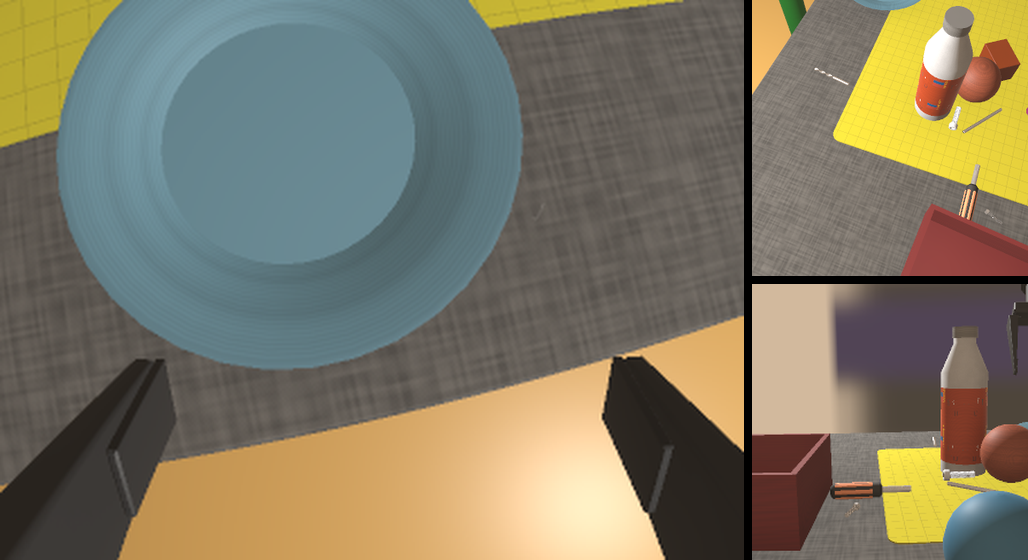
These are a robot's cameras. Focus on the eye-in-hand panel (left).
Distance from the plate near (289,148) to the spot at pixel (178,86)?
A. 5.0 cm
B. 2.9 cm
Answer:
A
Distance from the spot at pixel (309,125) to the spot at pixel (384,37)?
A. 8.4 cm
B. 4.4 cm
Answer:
B
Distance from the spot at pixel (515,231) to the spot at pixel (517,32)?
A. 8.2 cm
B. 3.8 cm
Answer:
A
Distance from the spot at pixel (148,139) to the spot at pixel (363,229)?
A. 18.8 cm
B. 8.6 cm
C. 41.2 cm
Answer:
B
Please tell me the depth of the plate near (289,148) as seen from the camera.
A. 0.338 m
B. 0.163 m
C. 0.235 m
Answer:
C
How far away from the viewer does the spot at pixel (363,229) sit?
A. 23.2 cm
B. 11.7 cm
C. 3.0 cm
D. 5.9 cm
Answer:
A
